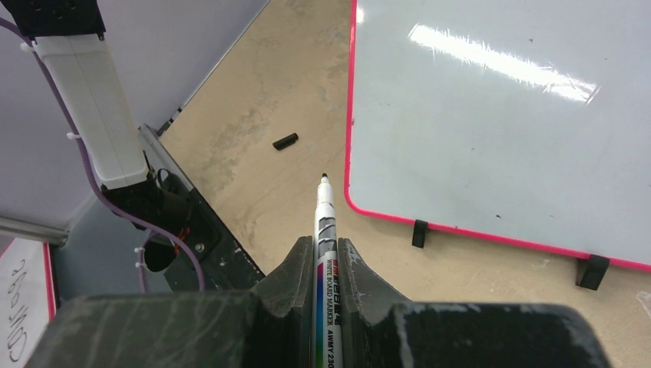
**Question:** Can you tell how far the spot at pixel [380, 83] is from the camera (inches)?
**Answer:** 14.4 in

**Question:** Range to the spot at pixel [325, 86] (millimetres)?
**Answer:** 531 mm

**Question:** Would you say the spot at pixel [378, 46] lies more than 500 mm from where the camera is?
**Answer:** no

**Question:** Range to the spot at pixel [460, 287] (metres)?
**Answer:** 0.346 m

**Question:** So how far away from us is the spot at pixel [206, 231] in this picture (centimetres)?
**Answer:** 52.9 cm

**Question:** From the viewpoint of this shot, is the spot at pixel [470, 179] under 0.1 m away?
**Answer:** no

